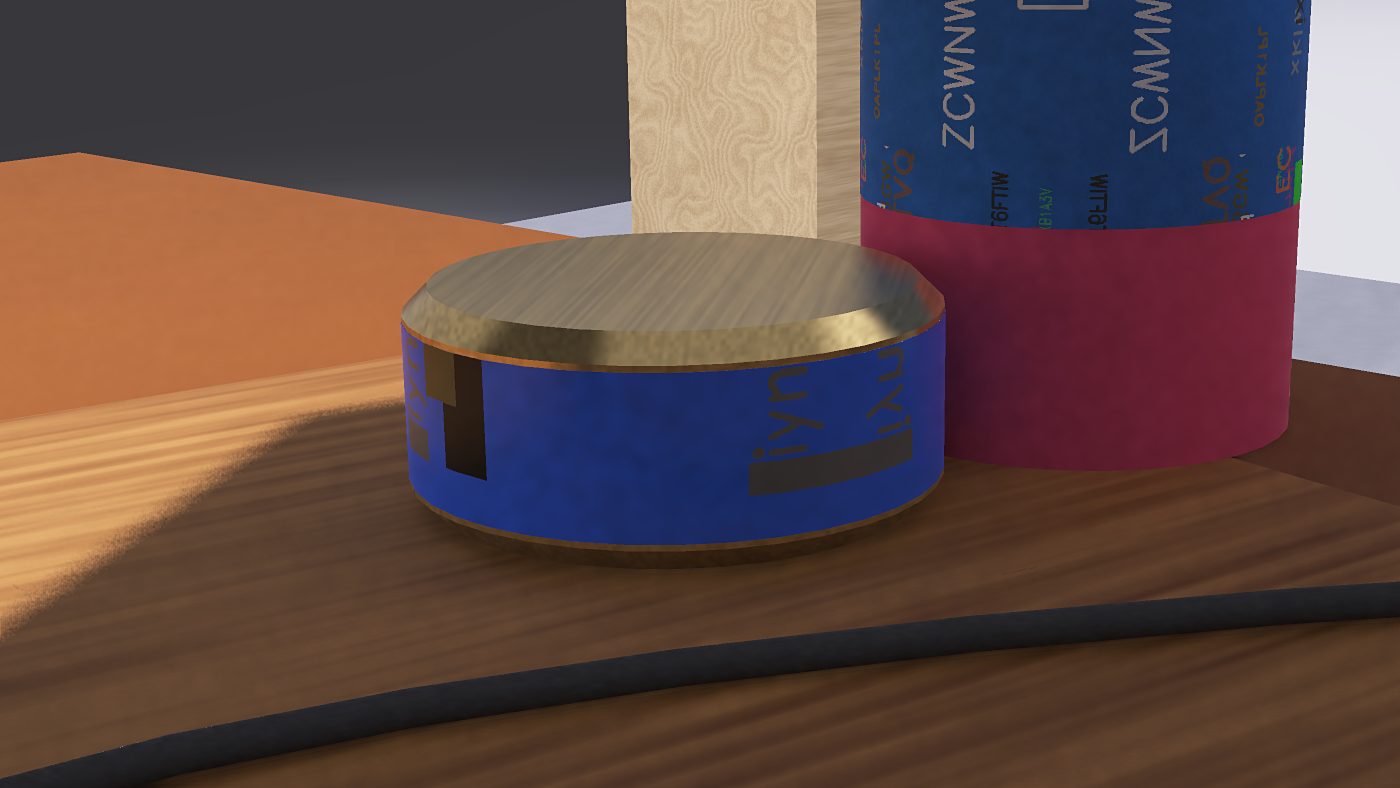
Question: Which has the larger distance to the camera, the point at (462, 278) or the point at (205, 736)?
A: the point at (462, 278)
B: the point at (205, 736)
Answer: A

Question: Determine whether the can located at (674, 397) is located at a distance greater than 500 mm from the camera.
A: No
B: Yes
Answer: A

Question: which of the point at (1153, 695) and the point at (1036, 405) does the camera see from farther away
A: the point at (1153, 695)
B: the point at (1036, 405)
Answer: B

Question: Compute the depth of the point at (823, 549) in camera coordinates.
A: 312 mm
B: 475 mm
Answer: A

